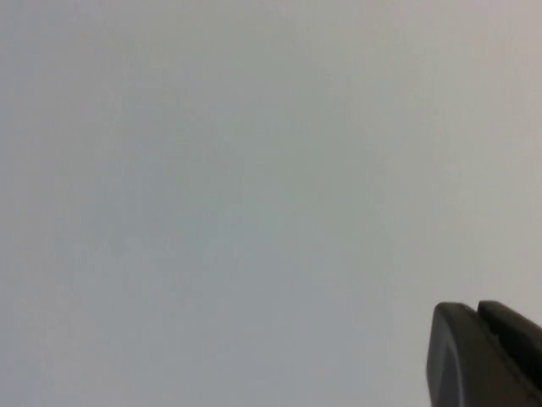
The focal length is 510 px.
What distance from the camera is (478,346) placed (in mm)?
89

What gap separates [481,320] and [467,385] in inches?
0.97

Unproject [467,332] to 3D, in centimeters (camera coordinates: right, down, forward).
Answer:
(3.6, 2.2, 9.4)

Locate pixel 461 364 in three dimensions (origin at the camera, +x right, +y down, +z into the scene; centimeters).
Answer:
(3.2, 2.5, 8.5)

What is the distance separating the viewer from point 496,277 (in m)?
0.540

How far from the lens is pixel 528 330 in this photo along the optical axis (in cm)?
9.5

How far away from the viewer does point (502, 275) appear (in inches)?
21.24

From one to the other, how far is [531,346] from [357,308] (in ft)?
1.568

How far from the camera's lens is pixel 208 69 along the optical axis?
1.821 feet

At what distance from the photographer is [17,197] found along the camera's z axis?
578mm

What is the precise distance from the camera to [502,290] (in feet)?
1.772

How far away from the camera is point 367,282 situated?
1.822 feet

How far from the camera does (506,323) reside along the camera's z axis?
9.7 cm

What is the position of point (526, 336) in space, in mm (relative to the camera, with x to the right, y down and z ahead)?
(46, 23, 92)

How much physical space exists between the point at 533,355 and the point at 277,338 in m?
0.493
